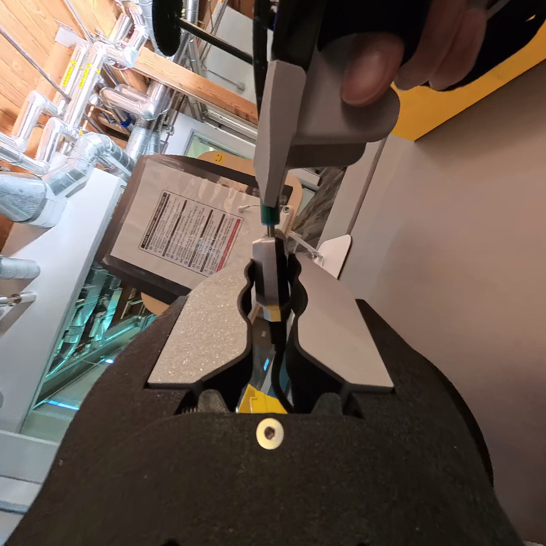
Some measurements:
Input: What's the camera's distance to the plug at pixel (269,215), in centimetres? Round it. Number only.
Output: 12
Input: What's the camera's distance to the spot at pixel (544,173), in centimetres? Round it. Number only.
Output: 17
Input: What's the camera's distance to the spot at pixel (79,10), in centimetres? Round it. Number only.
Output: 209
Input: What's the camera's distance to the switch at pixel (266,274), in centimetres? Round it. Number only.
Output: 12
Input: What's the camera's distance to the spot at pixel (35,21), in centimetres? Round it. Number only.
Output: 215
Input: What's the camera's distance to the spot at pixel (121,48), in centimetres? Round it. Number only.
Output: 227
